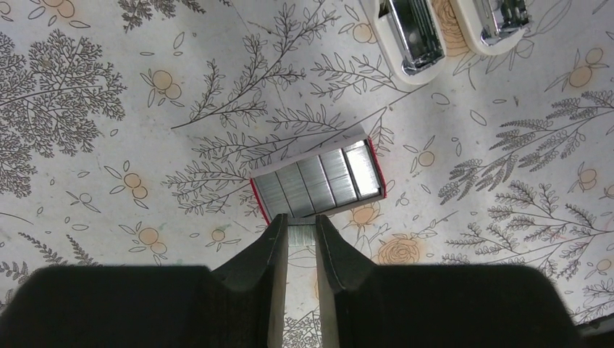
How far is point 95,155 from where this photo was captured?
0.174 meters

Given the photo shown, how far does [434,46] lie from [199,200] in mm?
149

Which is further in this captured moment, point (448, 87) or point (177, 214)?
point (177, 214)

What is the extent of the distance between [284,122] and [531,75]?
0.134 m

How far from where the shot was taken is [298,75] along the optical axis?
0.162m

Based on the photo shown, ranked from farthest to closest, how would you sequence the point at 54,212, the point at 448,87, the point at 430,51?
1. the point at 54,212
2. the point at 448,87
3. the point at 430,51

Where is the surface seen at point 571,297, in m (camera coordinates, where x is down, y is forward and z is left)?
(0.084, 0.214, -0.183)

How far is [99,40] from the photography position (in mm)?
154

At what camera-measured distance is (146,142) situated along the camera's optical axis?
0.564ft

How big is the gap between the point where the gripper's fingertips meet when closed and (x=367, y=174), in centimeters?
4.6

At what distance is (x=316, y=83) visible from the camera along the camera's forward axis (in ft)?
0.535

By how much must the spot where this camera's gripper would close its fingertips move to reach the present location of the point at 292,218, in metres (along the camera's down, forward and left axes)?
(0.005, 0.033, 0.007)

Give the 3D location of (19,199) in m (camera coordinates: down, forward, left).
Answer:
(0.013, 0.181, 0.170)

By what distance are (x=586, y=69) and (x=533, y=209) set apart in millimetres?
82

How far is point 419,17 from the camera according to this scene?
5.45 inches

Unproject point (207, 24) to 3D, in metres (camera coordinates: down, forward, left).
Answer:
(-0.075, 0.152, 0.050)

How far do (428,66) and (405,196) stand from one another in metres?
0.074

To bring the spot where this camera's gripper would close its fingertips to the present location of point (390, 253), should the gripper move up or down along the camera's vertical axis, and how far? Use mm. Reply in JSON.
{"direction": "down", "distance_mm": 30}

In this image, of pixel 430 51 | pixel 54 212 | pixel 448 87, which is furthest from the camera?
pixel 54 212

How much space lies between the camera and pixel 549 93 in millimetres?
167

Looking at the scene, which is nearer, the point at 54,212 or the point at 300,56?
the point at 300,56

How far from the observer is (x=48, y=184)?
0.587ft

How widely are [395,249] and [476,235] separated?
0.052m

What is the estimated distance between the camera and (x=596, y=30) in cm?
15.7

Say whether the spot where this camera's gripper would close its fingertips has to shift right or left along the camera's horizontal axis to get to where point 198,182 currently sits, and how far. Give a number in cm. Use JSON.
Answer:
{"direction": "left", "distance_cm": 6.2}

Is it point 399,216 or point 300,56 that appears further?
point 399,216

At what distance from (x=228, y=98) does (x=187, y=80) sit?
0.073 feet
